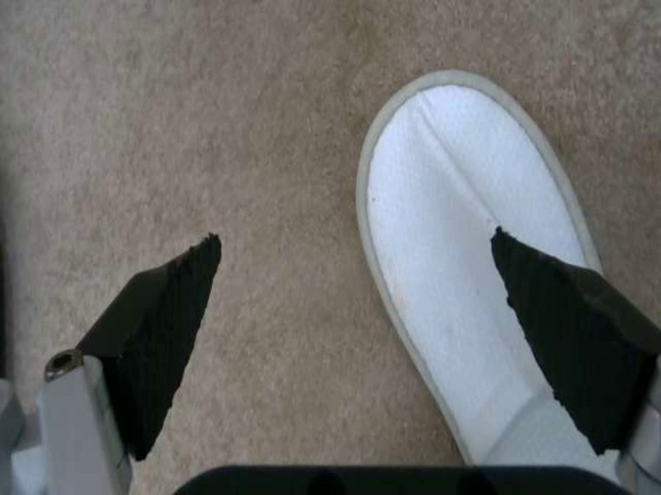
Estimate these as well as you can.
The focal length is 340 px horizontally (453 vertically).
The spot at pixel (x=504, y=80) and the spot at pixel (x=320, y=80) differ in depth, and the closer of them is the spot at pixel (x=504, y=80).
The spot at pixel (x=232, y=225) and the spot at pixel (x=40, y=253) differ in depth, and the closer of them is the spot at pixel (x=232, y=225).
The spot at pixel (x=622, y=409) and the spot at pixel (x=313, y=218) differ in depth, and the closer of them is the spot at pixel (x=622, y=409).
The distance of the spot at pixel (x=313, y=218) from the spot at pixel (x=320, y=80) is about 7.4cm.
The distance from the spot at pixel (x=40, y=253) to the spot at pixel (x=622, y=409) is 42.5cm.
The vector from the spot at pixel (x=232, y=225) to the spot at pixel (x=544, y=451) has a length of 22.9cm.
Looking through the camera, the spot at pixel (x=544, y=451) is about 17.8cm away.
